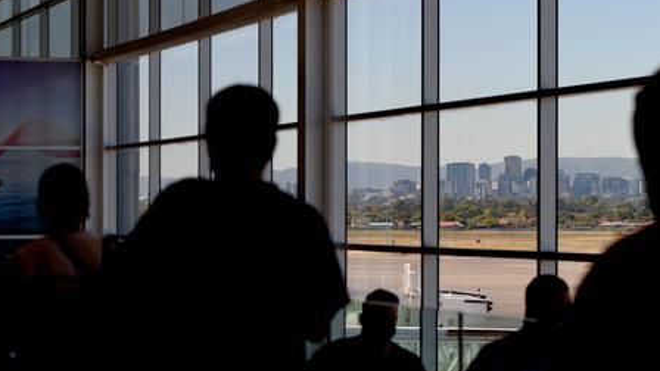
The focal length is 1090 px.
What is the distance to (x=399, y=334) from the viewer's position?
483 centimetres

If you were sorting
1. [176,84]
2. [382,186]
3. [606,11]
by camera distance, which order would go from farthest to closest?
[176,84]
[382,186]
[606,11]

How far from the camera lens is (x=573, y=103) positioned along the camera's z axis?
11.1m

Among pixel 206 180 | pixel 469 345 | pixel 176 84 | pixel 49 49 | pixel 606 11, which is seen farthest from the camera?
pixel 49 49

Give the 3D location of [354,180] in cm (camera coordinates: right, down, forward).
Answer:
(32, -7, 1417)

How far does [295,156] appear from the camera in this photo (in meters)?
14.3

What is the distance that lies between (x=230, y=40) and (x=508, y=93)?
20.0 feet

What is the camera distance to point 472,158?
1288cm

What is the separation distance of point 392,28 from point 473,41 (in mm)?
1151

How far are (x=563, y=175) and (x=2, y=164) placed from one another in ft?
32.9

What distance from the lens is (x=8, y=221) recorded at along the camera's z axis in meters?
17.3

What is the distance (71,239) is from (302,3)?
34.3ft

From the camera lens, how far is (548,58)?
11.5 metres

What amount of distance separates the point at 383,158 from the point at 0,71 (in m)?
7.69

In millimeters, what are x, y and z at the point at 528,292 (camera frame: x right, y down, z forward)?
(978, 527, 5366)

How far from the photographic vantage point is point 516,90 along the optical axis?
1218cm

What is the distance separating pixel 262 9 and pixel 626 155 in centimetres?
511

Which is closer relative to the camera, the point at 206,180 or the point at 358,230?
the point at 206,180

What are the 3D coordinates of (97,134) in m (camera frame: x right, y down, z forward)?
(-4.30, -0.94, 20.21)

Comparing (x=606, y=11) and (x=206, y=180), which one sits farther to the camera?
(x=606, y=11)

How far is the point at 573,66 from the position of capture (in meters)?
11.3

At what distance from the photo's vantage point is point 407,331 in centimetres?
486
